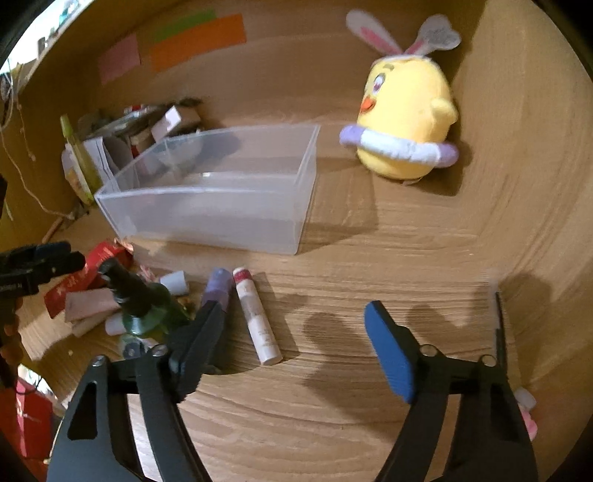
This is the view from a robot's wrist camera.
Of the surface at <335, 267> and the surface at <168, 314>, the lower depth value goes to the surface at <168, 314>.
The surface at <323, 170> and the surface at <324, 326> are 235 mm apart.
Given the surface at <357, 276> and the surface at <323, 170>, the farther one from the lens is the surface at <323, 170>.
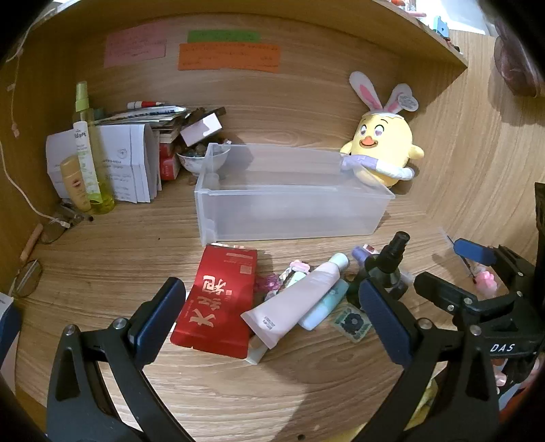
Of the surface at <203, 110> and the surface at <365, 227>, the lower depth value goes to the surface at <365, 227>.
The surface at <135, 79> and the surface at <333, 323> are 531 mm apart.
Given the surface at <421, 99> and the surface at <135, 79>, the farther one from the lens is the surface at <421, 99>.
